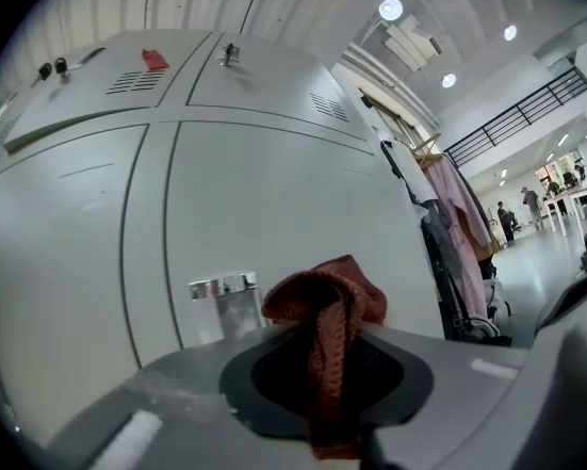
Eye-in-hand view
<question>I'm checking: the latch at pixel column 224, row 300 further than 21 centimeters from the camera?</question>
<answer>No</answer>
<question>How far is pixel column 423, row 119 from where the picture was taken?</question>
<answer>Around 340.5 centimeters</answer>
<question>For the log: distance between the latch at pixel column 224, row 300 and pixel column 181, row 308?</question>
<answer>Around 2.7 centimeters</answer>
<question>quick q: pixel column 406, row 313 under 6.6 centimeters from the cam?</question>
<answer>No</answer>
<question>Say whether pixel column 287, row 165 is located less than 22 centimeters from the camera that shot this.</question>
<answer>Yes</answer>
<question>distance camera pixel column 312, row 177</question>
<answer>Around 15.5 centimeters</answer>
<question>Of the two, pixel column 320, row 180 and pixel column 181, row 308, which one is farther back?</question>
<answer>Pixel column 320, row 180</answer>
<question>Are the camera and pixel column 414, row 266 separated by more than 28 centimeters?</question>
<answer>No</answer>
